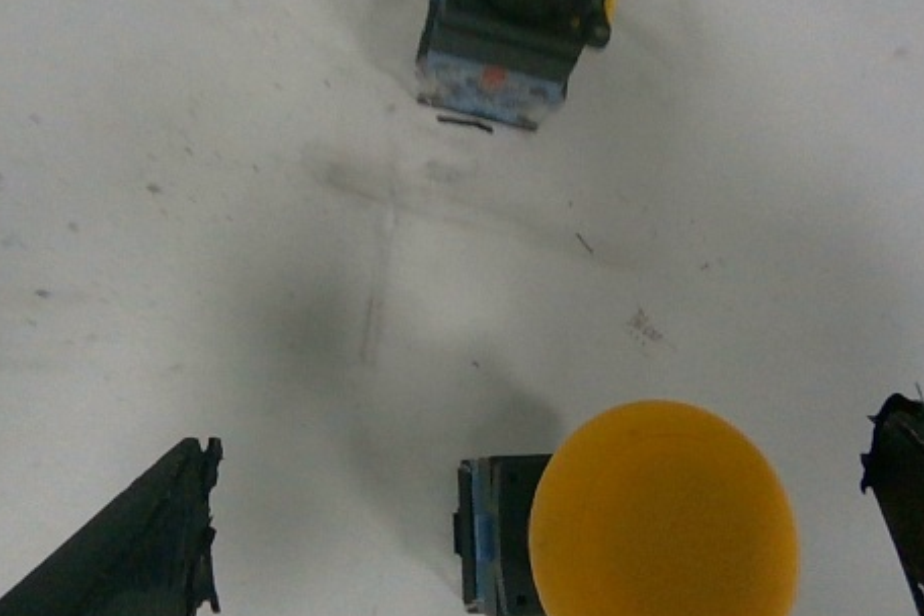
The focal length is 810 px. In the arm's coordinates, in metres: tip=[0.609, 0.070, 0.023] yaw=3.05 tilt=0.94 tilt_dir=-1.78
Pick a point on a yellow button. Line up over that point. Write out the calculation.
Yellow button: pixel (665, 544)
Where the gripper would land: (419, 511)
Error right in the image ≈ 0.023 m
Error up in the image ≈ -0.011 m
Image right, in the arm's axes = (cos(yaw), sin(yaw)) = (cos(3.05), sin(3.05)) = (-0.996, 0.091)
Image up, in the arm's axes = (-sin(yaw), cos(yaw)) = (-0.091, -0.996)
Move = error right · image right + error up · image up = 0.023 · (-0.996, 0.091) + (-0.011) · (-0.091, -0.996) = (-0.022, 0.013) m
Target = tip + move = (0.609, 0.070) + (-0.022, 0.013) = (0.587, 0.083) m
Distance to move = √((-0.022)² + 0.013²) = 0.026 m
Already lined up (within 0.02 m)? 0.026 ≥ 0.02, so no
